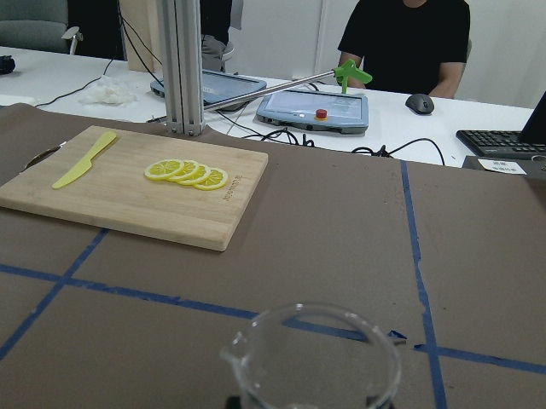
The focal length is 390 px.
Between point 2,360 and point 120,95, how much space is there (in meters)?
0.895

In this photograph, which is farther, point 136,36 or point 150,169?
point 136,36

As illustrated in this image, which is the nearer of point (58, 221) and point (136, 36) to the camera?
point (58, 221)

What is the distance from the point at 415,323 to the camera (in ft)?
1.363

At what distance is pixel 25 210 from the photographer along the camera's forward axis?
1.713ft

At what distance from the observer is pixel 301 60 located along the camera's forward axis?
2.518 metres

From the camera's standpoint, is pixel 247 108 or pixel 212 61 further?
pixel 212 61

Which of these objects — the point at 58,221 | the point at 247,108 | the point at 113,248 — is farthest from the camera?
the point at 247,108

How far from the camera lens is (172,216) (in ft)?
1.672

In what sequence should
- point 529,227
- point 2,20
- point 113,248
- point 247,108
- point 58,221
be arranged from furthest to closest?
point 2,20
point 247,108
point 529,227
point 58,221
point 113,248

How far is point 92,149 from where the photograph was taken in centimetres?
63.0

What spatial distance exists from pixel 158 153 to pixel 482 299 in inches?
19.82

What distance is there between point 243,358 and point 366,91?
3.655ft

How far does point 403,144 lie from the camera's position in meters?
1.001

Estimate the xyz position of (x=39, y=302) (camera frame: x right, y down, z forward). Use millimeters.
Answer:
(-243, 103, 408)

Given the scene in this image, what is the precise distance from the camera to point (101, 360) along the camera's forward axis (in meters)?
0.360

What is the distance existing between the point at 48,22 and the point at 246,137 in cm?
208.0

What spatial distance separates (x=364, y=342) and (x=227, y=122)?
0.768m

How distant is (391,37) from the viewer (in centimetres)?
156.1

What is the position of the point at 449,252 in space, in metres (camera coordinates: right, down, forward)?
(0.227, 0.064, 0.512)

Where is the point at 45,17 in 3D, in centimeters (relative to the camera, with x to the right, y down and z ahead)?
(-135.6, -110.5, 233.1)

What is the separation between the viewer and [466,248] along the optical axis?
1.707 ft

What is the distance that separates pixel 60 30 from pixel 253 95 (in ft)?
6.265
